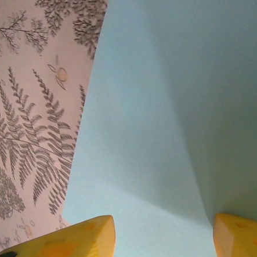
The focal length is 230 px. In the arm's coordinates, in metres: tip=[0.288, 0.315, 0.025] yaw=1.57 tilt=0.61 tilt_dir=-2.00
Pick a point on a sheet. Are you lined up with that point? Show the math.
Sheet: at (206, 104)
Spot straight below the gripper: (176, 214)
Error right in the picture ≈ 0.014 m
Error up in the picture ≈ 0.049 m
Picture right, in the arm's axes = (cos(yaw), sin(yaw)) = (cos(1.57), sin(1.57)) = (0.001, 1.000)
Picture up, in the arm's axes = (-sin(yaw), cos(yaw)) = (-1.000, 0.001)
Move = error right × picture right + error up × picture up = 0.014 × (0.001, 1.000) + 0.049 × (-1.000, 0.001) = (-0.049, 0.014) m
Target = tip + move = (0.288, 0.315) + (-0.049, 0.014) = (0.239, 0.329) m
Distance to move = √((-0.049)² + 0.014²) = 0.051 m
Lined up (within 0.02 m)? 0.051 ≥ 0.02, so no
